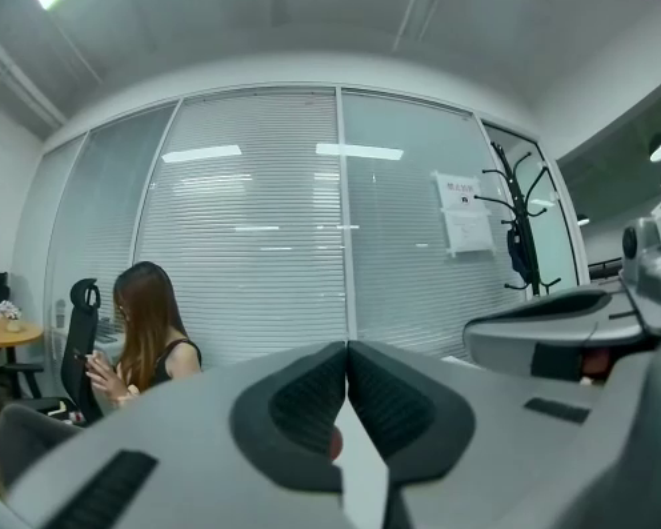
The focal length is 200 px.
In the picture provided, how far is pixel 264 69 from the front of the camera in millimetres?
991

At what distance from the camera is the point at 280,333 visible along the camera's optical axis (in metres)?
0.815

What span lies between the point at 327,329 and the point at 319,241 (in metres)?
0.377

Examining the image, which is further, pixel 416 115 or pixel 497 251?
pixel 416 115

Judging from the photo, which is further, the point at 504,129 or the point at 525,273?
the point at 504,129

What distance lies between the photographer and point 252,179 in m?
0.891

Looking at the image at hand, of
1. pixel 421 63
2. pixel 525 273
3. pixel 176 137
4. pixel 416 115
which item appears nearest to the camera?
pixel 525 273

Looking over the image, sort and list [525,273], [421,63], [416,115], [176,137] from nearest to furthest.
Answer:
[525,273], [176,137], [416,115], [421,63]

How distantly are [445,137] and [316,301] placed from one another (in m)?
1.245

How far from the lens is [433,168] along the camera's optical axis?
37.90 inches

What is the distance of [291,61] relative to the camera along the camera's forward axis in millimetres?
1015

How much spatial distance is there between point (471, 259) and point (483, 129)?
1.025 meters

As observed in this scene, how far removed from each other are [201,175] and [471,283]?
4.874 ft

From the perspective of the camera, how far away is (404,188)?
0.935m

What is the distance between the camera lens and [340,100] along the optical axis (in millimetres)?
975

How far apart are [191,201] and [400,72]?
1671mm

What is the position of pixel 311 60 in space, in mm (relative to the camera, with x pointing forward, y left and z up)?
(1029, 168, 1455)

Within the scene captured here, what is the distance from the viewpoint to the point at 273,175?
901 millimetres

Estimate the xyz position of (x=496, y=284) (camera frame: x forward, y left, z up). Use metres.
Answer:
(0.901, -0.902, -0.129)

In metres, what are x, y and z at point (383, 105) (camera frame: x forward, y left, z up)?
(1.009, -0.320, 0.993)

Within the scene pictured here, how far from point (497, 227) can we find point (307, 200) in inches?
43.06

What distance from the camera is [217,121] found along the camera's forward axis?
928mm

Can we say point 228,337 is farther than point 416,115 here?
No
